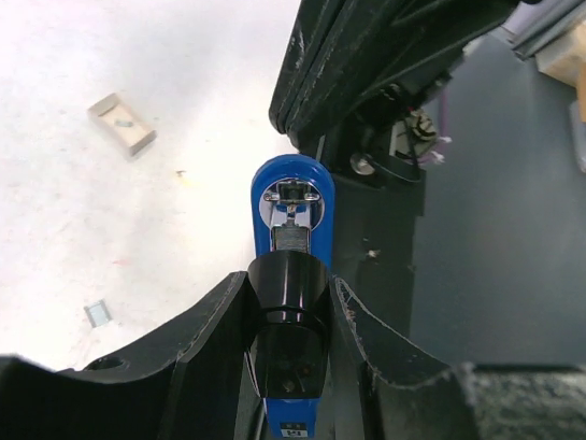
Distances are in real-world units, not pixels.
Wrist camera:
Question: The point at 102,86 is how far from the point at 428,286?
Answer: 0.396 m.

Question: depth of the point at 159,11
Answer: 0.463 m.

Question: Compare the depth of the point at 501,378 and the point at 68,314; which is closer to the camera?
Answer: The point at 501,378.

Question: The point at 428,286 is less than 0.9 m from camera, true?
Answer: Yes.

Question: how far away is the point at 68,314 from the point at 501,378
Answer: 0.363 m.

